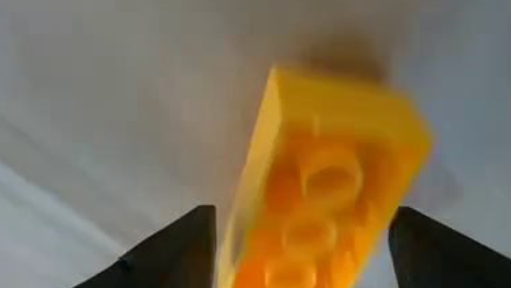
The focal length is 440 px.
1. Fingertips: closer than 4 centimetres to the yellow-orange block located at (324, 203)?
yes
